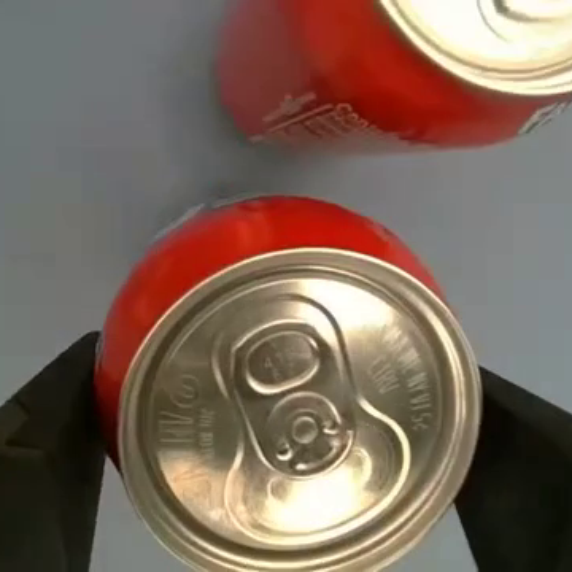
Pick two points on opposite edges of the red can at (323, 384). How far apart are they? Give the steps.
Real size ≈ 5.8 cm
Endpoints: (96, 384), (479, 384)
Apparent size = 479 - 96 = 383 px
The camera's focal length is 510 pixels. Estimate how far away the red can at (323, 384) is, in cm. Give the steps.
Distance = focal length × real size / apparent size = 510 × 5.8 / 383 = 7.7 cm
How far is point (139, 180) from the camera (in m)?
0.166
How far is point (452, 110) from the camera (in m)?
0.062
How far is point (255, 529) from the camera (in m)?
0.078
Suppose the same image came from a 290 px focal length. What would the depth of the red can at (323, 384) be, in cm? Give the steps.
Distance = focal length × real size / apparent size = 290 × 5.8 / 383 = 4.4 cm
